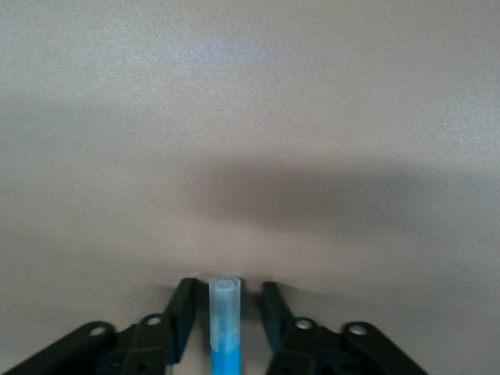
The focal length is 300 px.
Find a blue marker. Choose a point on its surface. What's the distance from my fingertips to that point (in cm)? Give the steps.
Where the fingertips would meet: at (231, 298), depth ≈ 16.4 cm
Blue marker: at (225, 344), depth ≈ 14.5 cm
Forward = object depth - fingertip depth = 14.5 - 16.4 = -1.9 cm
Right of the fingertips ≈ -0.2 cm
Down from the fingertips ≈ 1.5 cm
Distance = √(forward² + right² + down²) = √((-1.9)² + (-0.2)² + 1.5²) = 2.4 cm
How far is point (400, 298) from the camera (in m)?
0.15
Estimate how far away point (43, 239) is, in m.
0.15
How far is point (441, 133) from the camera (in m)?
0.13
